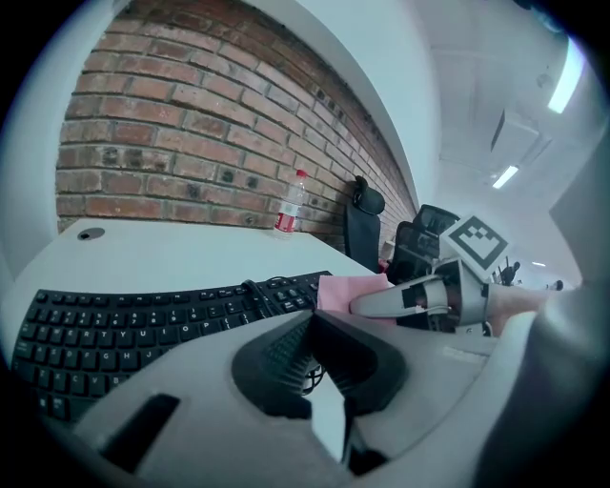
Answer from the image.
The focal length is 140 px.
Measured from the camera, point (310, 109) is 414 millimetres away.
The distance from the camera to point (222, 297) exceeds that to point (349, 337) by 70 millimetres.
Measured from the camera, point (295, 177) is 409 millimetres away.
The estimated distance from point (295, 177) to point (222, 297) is 375 millimetres.
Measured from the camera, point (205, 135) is 271 millimetres away.
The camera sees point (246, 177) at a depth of 396 millimetres.
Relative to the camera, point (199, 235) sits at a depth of 299 millimetres.
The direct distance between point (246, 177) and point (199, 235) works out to 218 millimetres.
